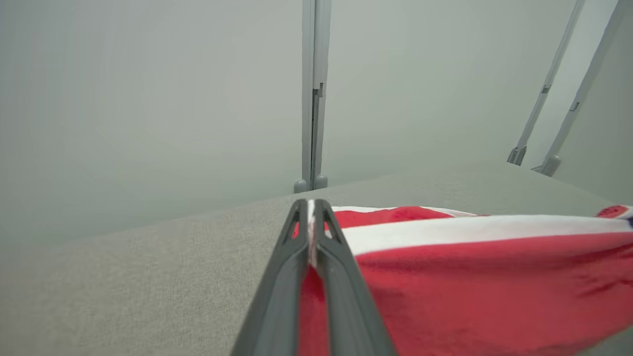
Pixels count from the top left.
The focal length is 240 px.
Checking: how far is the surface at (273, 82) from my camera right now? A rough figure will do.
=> about 56 cm
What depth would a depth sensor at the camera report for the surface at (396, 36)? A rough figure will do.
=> about 63 cm
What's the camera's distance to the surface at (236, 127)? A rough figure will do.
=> about 56 cm
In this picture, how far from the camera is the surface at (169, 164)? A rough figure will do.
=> about 53 cm
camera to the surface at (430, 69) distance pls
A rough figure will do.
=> about 71 cm
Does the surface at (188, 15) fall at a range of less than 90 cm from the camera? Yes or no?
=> yes
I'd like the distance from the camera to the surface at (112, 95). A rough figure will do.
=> about 44 cm
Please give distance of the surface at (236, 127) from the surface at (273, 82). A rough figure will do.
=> about 13 cm
